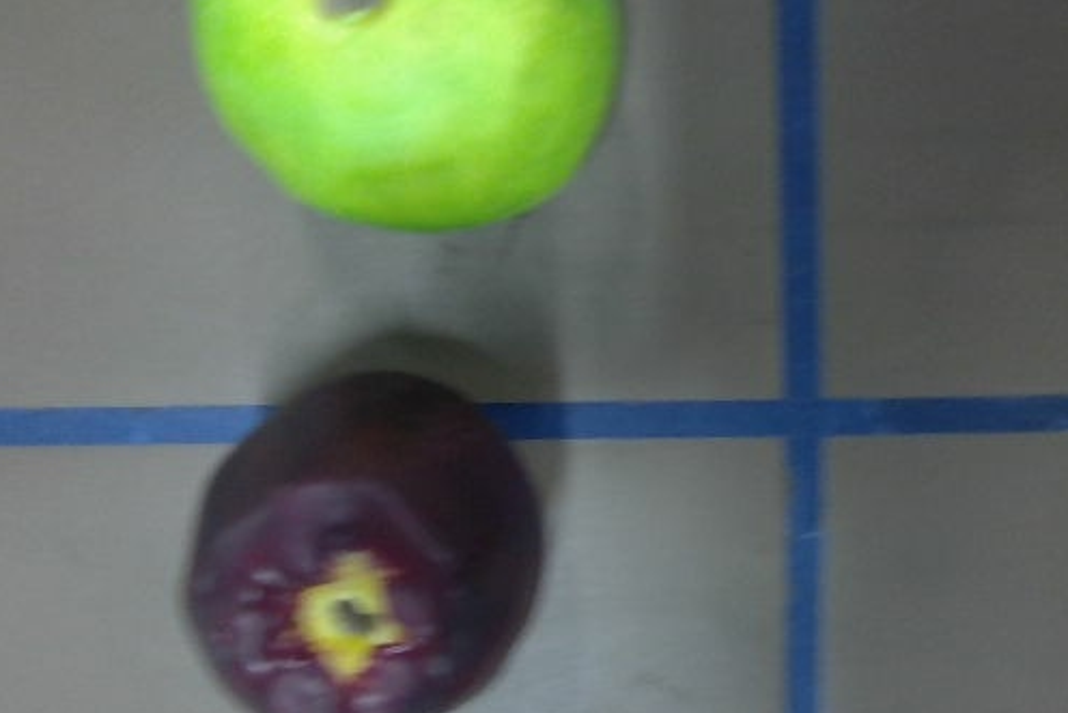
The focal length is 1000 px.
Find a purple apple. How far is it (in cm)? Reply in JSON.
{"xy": [360, 593], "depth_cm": 18.2}
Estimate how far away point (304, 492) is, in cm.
18.5
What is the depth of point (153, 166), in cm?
24.2
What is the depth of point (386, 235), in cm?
24.7
